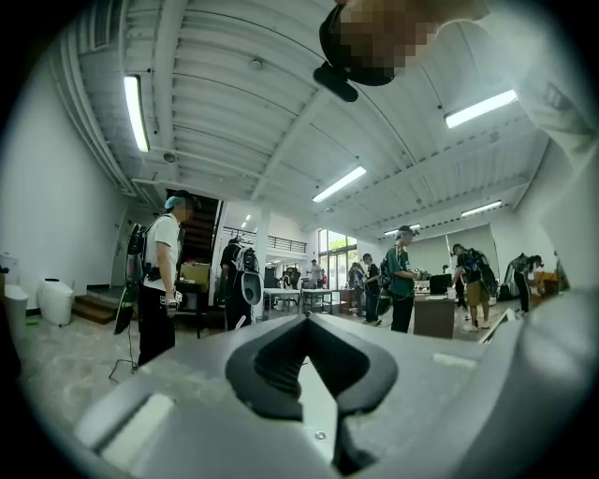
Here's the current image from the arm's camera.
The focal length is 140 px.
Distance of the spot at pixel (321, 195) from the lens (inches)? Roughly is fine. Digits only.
98
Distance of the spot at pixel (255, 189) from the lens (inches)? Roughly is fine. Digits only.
102
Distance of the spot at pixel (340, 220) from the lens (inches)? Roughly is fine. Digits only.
166
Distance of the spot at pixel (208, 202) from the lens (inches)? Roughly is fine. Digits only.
117
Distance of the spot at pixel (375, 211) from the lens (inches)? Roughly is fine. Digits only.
140
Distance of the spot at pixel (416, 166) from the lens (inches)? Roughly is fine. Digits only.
71
